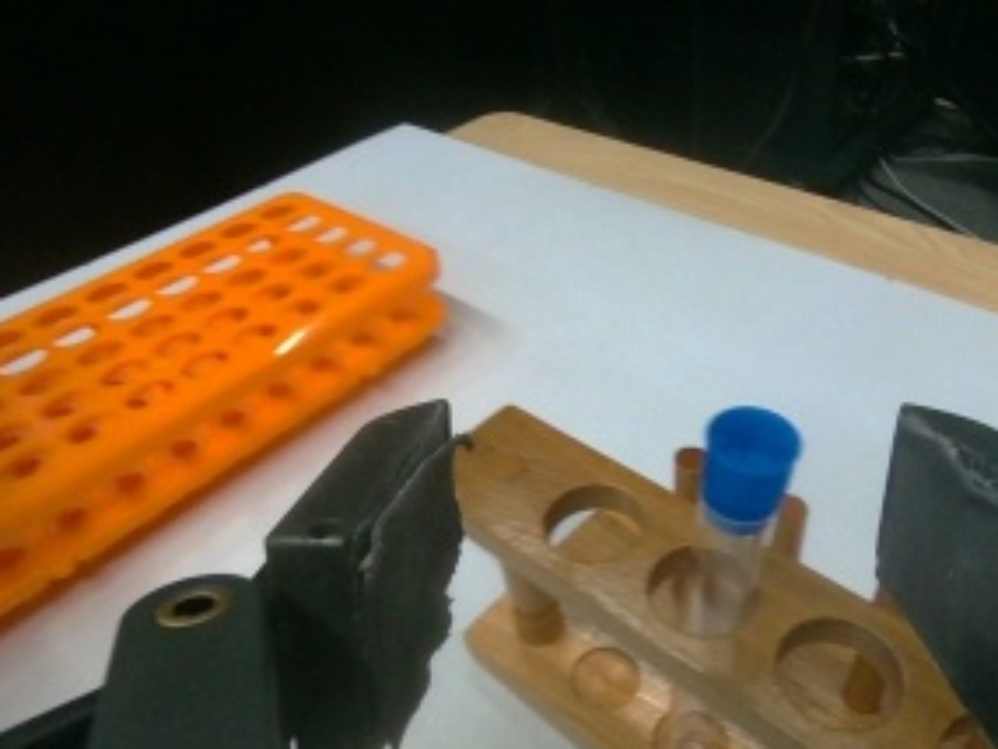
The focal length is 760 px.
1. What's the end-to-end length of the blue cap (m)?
0.022 meters
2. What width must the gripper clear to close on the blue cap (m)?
0.014 meters
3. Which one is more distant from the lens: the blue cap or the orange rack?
the orange rack
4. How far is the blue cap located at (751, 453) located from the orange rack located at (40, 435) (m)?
0.263 meters
